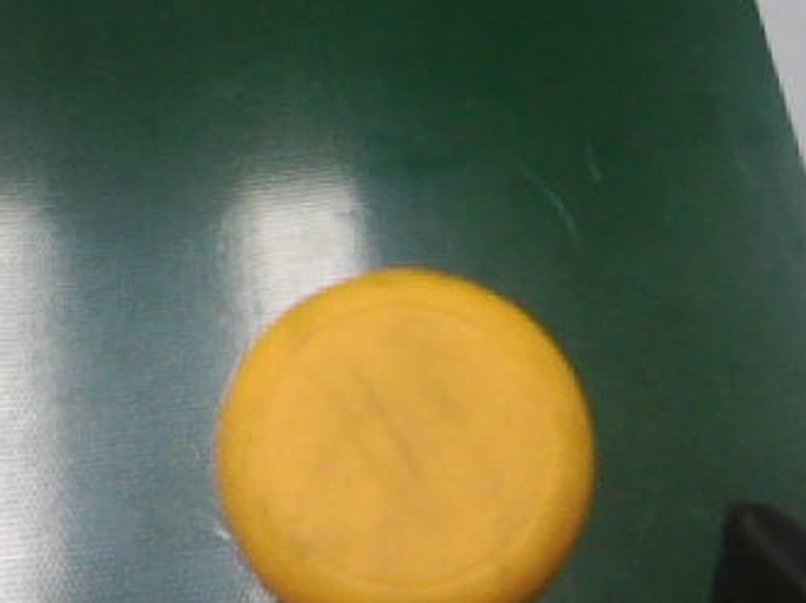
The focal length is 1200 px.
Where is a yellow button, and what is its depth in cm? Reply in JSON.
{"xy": [406, 433], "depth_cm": 8.3}
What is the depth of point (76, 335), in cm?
20.0
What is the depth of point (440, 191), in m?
0.210
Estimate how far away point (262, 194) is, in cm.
21.0
